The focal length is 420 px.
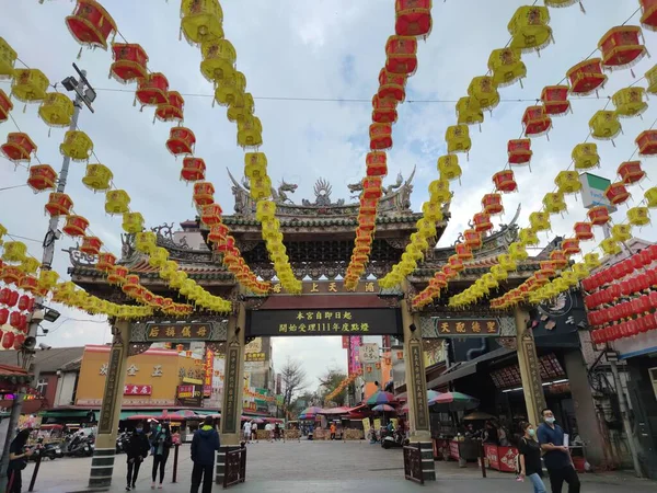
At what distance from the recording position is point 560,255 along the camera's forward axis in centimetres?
959

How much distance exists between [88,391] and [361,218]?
3293 centimetres

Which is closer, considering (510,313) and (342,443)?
(510,313)

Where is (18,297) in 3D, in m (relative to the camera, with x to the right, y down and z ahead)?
(-7.75, 1.27, 10.43)

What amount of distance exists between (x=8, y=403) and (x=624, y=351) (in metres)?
21.1

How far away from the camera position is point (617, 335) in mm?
11977

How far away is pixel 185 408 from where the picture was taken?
110 feet

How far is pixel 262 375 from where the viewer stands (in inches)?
2623

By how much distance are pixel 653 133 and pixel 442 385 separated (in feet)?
58.1

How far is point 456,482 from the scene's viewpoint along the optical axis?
35.9 feet

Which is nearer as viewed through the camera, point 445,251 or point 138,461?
point 138,461

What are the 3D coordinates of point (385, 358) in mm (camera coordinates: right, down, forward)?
(6121, 11951, 44500)

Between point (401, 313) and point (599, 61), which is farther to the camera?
point (401, 313)

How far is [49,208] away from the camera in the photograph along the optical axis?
7.77 meters

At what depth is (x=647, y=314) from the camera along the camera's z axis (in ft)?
35.1

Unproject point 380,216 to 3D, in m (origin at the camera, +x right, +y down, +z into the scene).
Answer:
(1.71, -0.99, 13.71)

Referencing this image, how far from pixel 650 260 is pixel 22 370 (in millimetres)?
15237

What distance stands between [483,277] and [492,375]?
9059 mm

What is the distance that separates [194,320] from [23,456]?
5034 mm

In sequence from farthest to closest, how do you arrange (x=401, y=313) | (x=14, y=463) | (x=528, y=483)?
(x=401, y=313) > (x=528, y=483) > (x=14, y=463)

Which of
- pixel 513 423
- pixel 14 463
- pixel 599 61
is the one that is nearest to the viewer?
pixel 599 61

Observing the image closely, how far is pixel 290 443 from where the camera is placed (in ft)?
106

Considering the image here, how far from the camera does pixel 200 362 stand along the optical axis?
37.3 m
